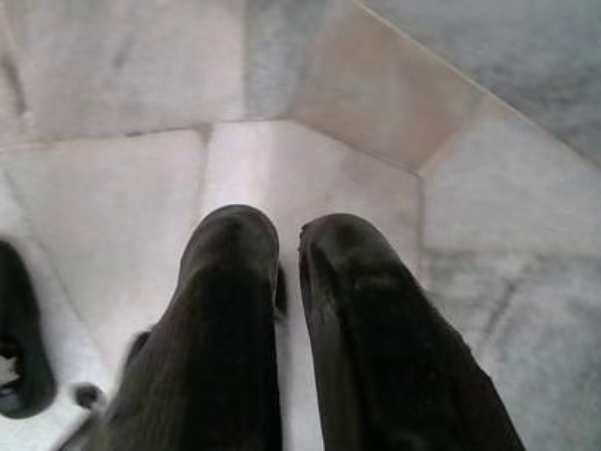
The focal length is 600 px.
Tell me the distance from the viewpoint to the spot at pixel x=0, y=224. Use a full sentence.
Answer: Measured from the camera, the spot at pixel x=0, y=224 is 63.3 cm away.
Is the distance from the camera to the spot at pixel x=171, y=159 greater than the distance to the spot at pixel x=254, y=234?
Answer: Yes.
Range to the spot at pixel x=375, y=190? Use a full sentence.
Answer: The spot at pixel x=375, y=190 appears at a camera distance of 65.8 cm.
How far is the spot at pixel x=422, y=199 from where the picture was taken? Use a full sentence.
Answer: As far as I can tell, the spot at pixel x=422, y=199 is 66.3 cm from the camera.
how far between the spot at pixel x=171, y=159 and the spot at pixel x=59, y=362
Use a full sentence.
Answer: Going straight from the spot at pixel x=171, y=159 to the spot at pixel x=59, y=362 covers 26.3 cm.
